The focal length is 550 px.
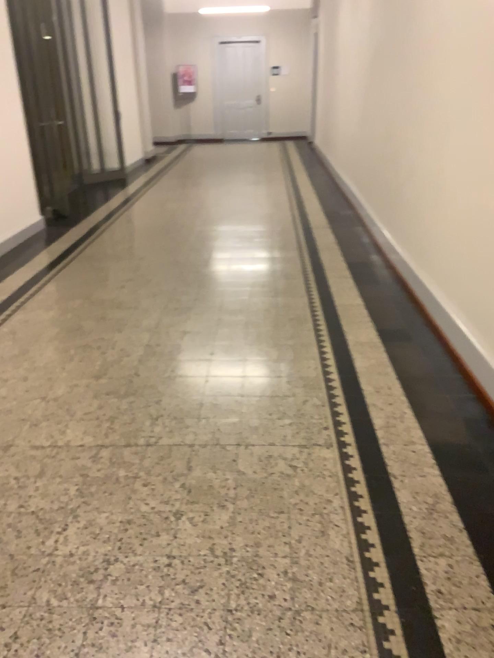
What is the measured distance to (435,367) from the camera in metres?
2.94

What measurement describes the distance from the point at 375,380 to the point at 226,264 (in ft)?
7.03

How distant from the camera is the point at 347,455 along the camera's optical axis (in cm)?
228

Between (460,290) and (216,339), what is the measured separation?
146 centimetres

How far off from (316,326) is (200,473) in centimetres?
155

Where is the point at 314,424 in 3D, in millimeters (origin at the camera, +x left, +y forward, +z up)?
(-308, 2492, -463)

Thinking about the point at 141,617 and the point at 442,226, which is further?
the point at 442,226

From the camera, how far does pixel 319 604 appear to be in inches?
64.5

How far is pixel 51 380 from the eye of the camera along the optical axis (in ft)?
9.52

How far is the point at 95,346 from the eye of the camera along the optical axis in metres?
3.27

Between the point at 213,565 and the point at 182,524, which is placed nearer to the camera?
the point at 213,565

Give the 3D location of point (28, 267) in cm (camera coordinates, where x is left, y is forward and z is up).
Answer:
(185, 467, 46)

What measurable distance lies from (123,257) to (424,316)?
2.68 meters

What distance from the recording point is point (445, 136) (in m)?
3.58

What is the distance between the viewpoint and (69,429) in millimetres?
2484

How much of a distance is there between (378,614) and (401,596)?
0.33ft

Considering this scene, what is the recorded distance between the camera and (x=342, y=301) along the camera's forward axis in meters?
3.86

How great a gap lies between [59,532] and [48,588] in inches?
9.2

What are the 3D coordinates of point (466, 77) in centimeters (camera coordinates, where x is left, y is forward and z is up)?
(-129, 323, 144)

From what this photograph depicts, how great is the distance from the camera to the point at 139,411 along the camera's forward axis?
261 centimetres

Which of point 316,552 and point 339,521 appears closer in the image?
point 316,552

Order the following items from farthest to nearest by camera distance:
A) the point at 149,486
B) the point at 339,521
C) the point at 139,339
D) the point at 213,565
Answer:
the point at 139,339 → the point at 149,486 → the point at 339,521 → the point at 213,565

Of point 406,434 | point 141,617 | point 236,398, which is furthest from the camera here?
point 236,398
